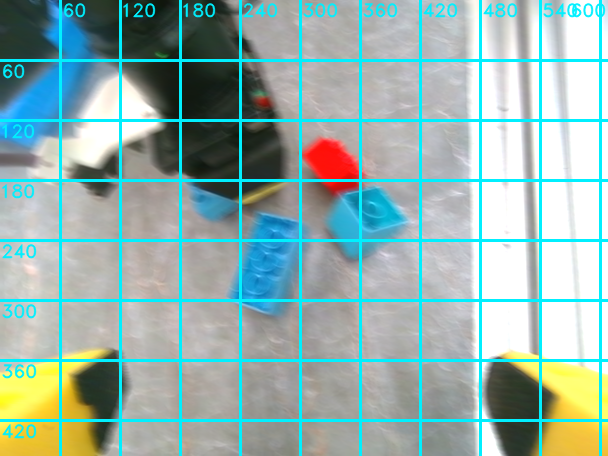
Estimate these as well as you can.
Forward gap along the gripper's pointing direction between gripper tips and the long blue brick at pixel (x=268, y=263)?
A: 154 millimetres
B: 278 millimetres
A
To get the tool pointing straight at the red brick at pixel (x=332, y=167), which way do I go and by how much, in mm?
18 millimetres right, then 3 millimetres up
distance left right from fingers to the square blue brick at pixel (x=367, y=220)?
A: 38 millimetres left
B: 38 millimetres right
B
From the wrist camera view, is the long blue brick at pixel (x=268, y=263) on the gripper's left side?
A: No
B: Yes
B
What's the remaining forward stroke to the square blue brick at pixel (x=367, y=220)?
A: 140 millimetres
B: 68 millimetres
A
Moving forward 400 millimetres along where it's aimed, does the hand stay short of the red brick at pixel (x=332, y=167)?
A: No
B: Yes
A
